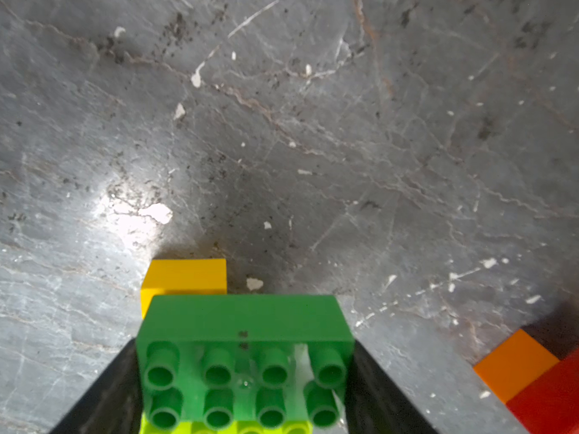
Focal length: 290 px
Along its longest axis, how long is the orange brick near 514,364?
3.2 centimetres
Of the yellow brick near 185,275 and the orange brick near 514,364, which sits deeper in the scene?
The orange brick
